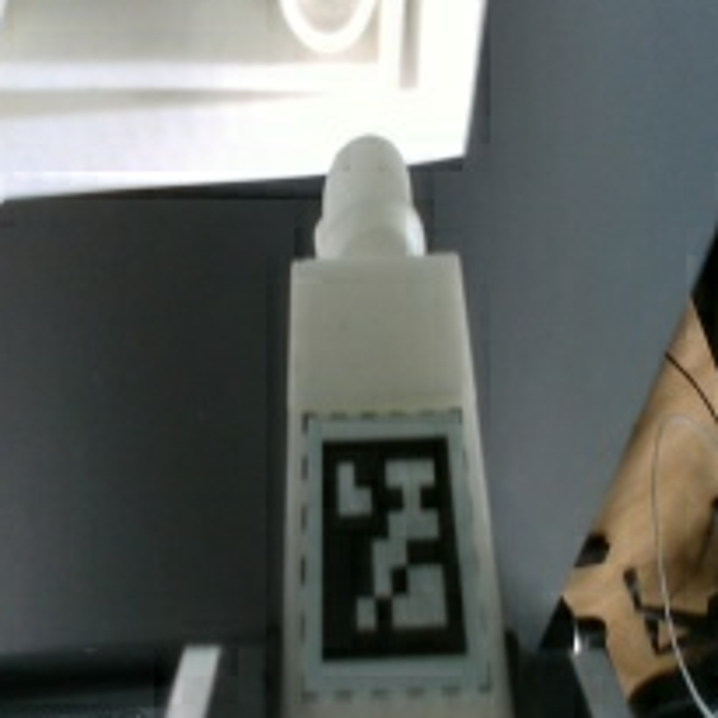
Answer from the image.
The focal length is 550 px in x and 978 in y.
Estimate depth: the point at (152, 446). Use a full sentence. Relative to the camera, the point at (152, 446) sits at a depth of 328 millimetres.
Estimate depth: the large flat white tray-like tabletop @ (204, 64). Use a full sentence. Relative to the camera, the large flat white tray-like tabletop @ (204, 64) sits at a depth of 186 millimetres.
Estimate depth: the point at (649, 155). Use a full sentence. Relative to the camera, the point at (649, 155) sits at a depth of 265 millimetres.
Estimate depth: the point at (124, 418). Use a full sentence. Relative to the camera, the point at (124, 418) sits at a depth of 313 millimetres.
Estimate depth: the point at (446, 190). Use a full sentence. Relative to the camera, the point at (446, 190) sits at a depth of 260 millimetres.
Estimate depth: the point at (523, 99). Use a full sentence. Relative to the camera, the point at (523, 99) sits at a depth of 242 millimetres.
